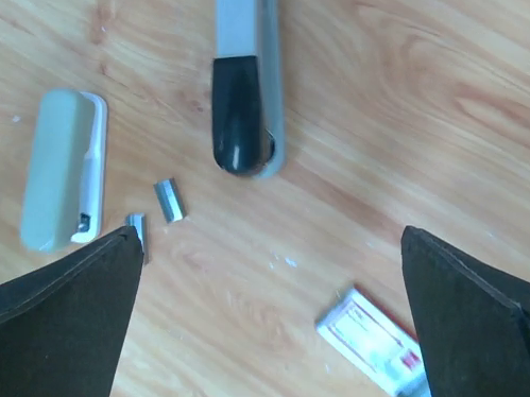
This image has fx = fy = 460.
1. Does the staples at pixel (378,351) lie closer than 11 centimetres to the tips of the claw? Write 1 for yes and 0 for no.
0
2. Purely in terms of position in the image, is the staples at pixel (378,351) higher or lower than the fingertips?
lower
